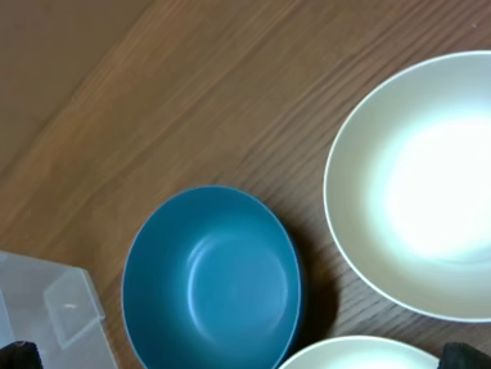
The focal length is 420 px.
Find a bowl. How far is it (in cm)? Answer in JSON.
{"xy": [483, 171], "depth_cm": 29.4}
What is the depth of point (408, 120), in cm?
30.7
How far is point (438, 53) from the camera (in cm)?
32.9
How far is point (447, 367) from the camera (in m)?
0.089
